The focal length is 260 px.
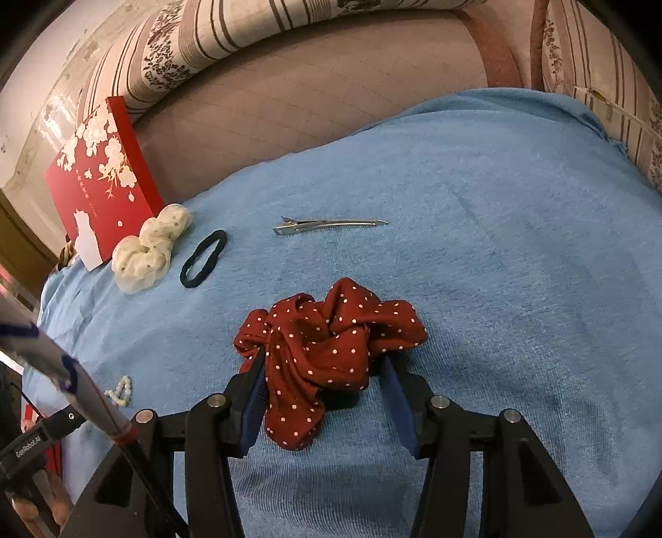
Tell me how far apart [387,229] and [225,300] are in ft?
0.394

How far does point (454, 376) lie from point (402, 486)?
54mm

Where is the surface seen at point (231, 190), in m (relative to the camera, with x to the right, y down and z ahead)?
(-0.120, -0.120, 0.289)

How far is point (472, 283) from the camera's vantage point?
0.386 ft

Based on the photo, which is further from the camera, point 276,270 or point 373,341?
point 276,270

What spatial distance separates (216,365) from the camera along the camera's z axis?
0.141m

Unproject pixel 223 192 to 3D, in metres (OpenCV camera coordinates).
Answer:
(-0.134, -0.121, 0.295)

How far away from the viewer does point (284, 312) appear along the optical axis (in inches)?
4.44

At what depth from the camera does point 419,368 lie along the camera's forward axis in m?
0.106

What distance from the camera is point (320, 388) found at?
93 mm

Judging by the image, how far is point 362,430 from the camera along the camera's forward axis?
9.9 centimetres

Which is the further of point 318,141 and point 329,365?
point 318,141

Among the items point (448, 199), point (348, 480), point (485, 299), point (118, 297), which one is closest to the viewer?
point (348, 480)

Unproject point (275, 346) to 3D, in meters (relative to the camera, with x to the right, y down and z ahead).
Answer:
(-0.021, 0.025, 0.101)

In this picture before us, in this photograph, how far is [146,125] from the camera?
27.4 cm

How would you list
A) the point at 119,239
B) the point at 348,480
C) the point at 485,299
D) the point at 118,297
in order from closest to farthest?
the point at 348,480
the point at 485,299
the point at 118,297
the point at 119,239

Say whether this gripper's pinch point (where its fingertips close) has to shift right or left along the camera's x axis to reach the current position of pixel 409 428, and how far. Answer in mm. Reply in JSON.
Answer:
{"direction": "right", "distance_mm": 25}

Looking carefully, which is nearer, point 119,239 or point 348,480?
point 348,480

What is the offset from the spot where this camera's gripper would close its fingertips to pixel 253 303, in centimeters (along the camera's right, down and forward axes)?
(-4.8, -2.5, 2.9)

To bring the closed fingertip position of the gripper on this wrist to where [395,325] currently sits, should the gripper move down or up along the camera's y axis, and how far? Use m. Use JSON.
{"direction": "up", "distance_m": 0.020}

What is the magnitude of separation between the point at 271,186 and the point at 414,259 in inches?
7.14

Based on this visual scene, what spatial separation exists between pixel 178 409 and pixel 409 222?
0.642 ft

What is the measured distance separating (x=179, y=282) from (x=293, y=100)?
275mm

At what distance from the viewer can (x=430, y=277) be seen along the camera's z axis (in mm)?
130

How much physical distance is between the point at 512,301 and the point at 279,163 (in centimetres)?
29.4

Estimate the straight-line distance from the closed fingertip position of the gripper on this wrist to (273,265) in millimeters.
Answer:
79

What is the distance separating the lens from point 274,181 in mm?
262
